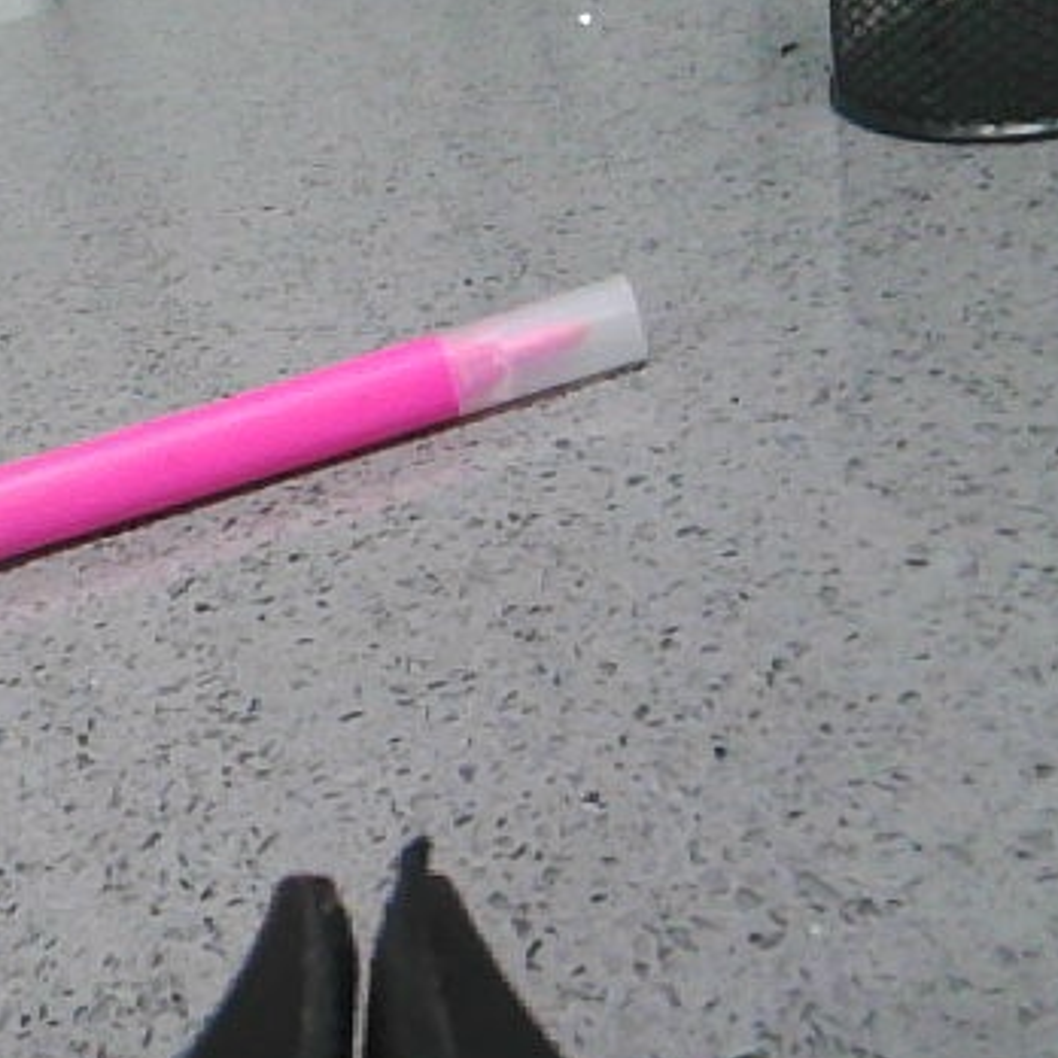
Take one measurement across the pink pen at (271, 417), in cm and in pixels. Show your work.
Real size ≈ 1.5 cm
Opposite edges: (262, 387), (287, 469)
Apparent size = sqrt((287 - 262)^2 + (469 - 387)^2) = 86 px
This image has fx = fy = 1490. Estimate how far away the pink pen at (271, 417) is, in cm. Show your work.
Distance from the camera = focal length * real size / apparent size = 1490 * 1.5 / 86 = 26.0 cm
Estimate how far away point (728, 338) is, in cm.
26.8
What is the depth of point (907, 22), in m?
0.302
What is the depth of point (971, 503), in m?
0.214
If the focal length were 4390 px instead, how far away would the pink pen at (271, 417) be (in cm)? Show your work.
Distance from the camera = focal length * real size / apparent size = 4390 * 1.5 / 86 = 76.6 cm
